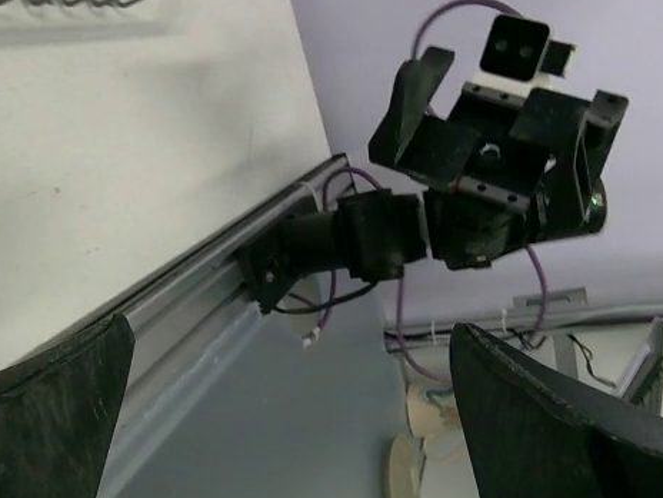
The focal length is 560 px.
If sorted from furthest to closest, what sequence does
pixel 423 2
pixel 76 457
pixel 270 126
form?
pixel 423 2 → pixel 270 126 → pixel 76 457

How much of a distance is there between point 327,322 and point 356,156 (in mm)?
284

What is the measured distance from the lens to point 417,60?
37.9 cm

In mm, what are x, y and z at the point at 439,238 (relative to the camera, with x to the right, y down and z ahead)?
(88, -9, 463)

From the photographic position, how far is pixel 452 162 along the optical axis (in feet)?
1.19

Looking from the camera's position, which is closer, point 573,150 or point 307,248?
point 573,150

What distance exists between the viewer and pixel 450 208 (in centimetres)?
42.0

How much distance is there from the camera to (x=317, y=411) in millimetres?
618

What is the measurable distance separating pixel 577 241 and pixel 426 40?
0.35 meters

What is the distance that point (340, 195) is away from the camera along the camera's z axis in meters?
0.80

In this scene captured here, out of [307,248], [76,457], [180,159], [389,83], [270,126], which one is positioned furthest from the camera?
[389,83]

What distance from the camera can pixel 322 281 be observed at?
68.4 cm

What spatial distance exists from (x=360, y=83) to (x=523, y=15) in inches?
8.94

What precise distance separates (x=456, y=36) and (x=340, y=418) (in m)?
0.52

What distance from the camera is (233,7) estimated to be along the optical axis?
0.58 meters

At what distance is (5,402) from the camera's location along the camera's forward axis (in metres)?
0.09

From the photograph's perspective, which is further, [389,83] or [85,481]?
[389,83]

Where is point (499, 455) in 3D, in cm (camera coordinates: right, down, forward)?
(3.3, 4.0, 10.9)

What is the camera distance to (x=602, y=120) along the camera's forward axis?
1.105ft

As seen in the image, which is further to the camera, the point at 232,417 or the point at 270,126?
the point at 270,126

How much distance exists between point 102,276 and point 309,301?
1.022 feet

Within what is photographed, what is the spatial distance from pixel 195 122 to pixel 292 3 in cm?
39.6

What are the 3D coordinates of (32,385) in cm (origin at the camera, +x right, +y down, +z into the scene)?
(-5.3, 2.4, 9.5)
